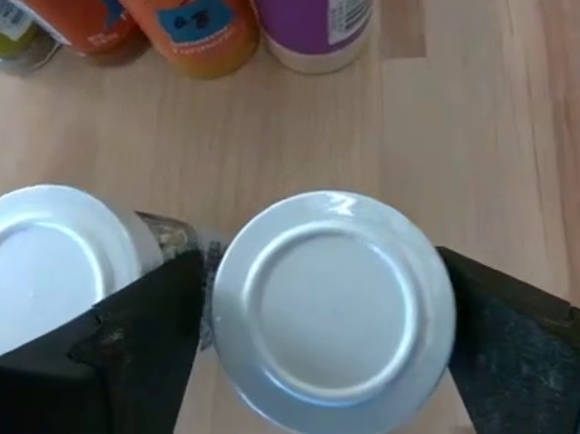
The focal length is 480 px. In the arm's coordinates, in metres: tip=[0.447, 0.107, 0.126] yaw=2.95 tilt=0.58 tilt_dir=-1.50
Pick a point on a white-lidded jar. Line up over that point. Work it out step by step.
White-lidded jar: pixel (332, 314)
Going straight down, the gripper lands at: (317, 268)
Error right in the image ≈ 0.005 m
Error up in the image ≈ -0.009 m
Image right, in the arm's axes = (cos(yaw), sin(yaw)) = (cos(2.95), sin(2.95)) = (-0.982, 0.190)
Image up, in the arm's axes = (-sin(yaw), cos(yaw)) = (-0.190, -0.982)
Move = error right × image right + error up × image up = 0.005 × (-0.982, 0.190) + (-0.009) × (-0.190, -0.982) = (-0.003, 0.010) m
Target = tip + move = (0.447, 0.107) + (-0.003, 0.010) = (0.444, 0.117) m
Length of the move = √((-0.003)² + 0.010²) = 0.010 m
Lined up already (within 0.02 m)? 0.010 < 0.02, so yes
